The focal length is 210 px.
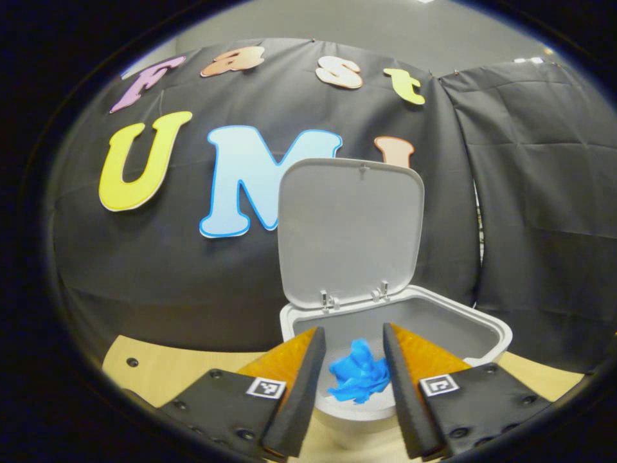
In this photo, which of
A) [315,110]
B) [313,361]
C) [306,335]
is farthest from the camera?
[315,110]

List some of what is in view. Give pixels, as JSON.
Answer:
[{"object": "grey plastic bin", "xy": [487, 330]}]

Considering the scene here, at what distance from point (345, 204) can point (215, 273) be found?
0.41m

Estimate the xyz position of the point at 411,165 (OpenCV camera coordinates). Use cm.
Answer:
(37.3, -28.6, 66.1)

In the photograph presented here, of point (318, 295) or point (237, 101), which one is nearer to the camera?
point (318, 295)

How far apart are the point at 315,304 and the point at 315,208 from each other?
0.14m

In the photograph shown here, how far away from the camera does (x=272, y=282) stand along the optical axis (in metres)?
0.52

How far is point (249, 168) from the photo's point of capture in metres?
0.50

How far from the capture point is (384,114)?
61.9cm

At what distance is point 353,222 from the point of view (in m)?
0.25

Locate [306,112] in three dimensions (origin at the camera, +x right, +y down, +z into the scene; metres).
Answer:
(-0.023, -0.416, 0.542)

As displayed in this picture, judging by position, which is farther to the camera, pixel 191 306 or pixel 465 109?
pixel 465 109

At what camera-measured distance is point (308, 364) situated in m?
0.08

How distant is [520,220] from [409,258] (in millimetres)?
655

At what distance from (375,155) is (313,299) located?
1.868 feet

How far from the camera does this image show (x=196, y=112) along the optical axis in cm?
44.9

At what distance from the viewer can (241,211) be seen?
0.50 meters

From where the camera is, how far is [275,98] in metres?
0.51
